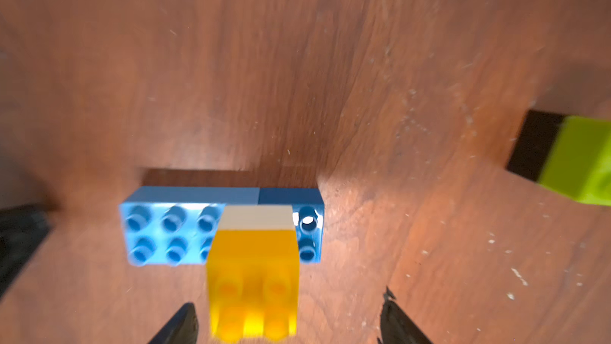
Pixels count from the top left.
<question>If the robot grabbed the white brick at (259, 218) when it meant to grab the black brick at (535, 145), did it err to the right or left?</question>
<answer>left</answer>
<question>If I put my fingers on the right side of the black brick at (535, 145), from the camera's view, are they between the black brick at (535, 145) and the yellow brick at (255, 264)?</question>
<answer>no</answer>
<question>Which of the dark-blue brick at (309, 235) or the black brick at (535, 145) would a wiper moving upward from the image's bottom border reach sooner?</question>
<answer>the dark-blue brick</answer>
<question>A vertical partition drawn in the image halfway between the long light-blue brick at (171, 233) and the dark-blue brick at (309, 235) splits the picture in two. Which part holds the dark-blue brick at (309, 235): left or right?</question>
<answer>right</answer>
<question>If a torch held at the camera lights two identical objects, which ends up lit more strongly, the black brick at (535, 145) or the yellow brick at (255, 264)?</question>
<answer>the yellow brick</answer>
